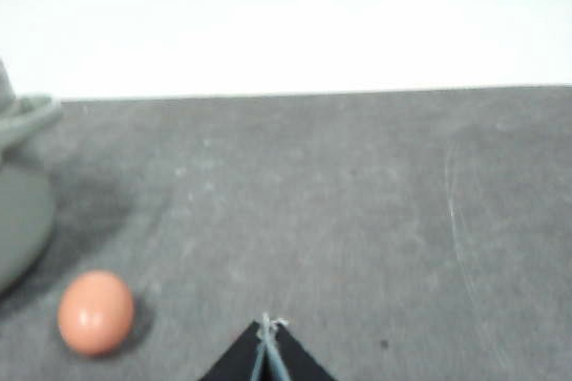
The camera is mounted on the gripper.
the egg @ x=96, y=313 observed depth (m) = 0.275
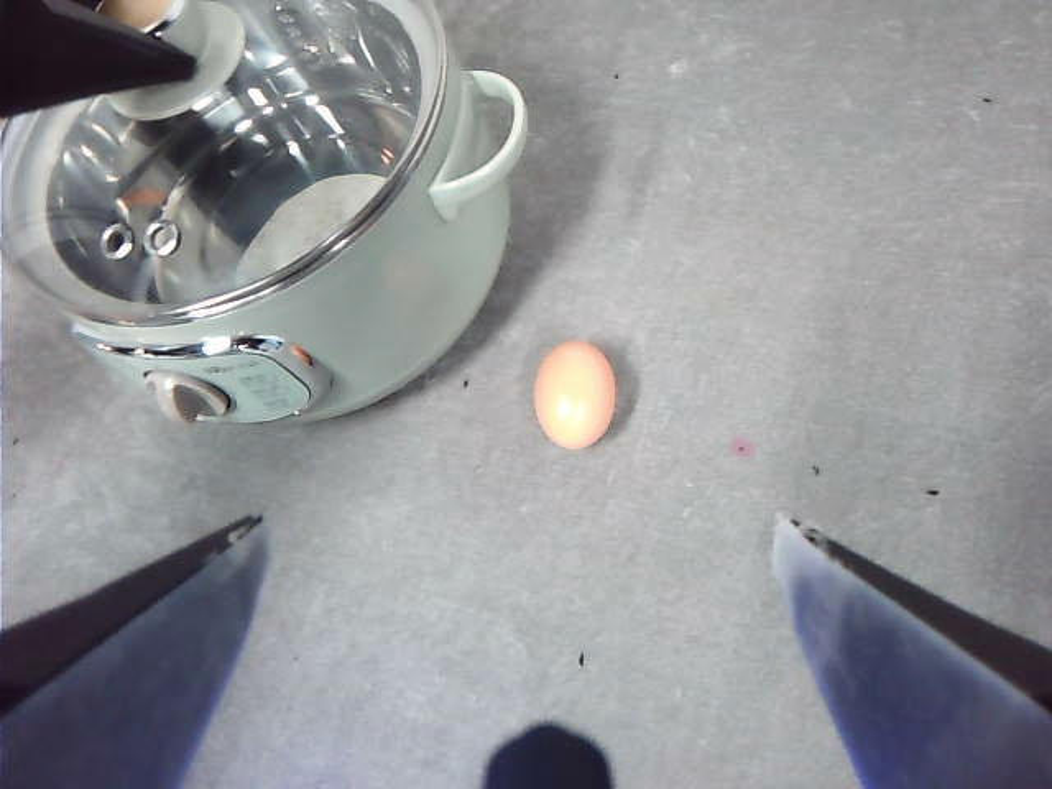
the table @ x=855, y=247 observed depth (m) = 0.409
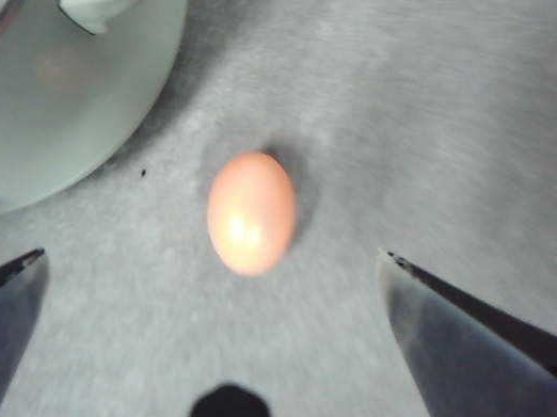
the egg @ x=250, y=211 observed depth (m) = 0.223
